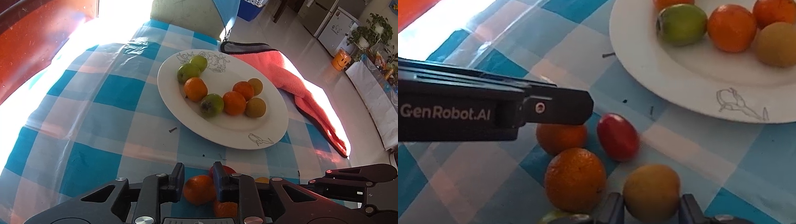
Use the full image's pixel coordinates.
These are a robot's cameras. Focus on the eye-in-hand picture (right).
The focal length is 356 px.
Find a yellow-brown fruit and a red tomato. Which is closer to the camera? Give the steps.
Yellow-brown fruit: pixel (651, 190), depth ≈ 14.2 cm
Red tomato: pixel (618, 138), depth ≈ 19.2 cm
Comparison: 14.2 < 19.2
Closer to the camera: yellow-brown fruit
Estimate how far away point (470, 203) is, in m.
0.206
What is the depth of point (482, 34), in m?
0.308
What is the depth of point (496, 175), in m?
0.214
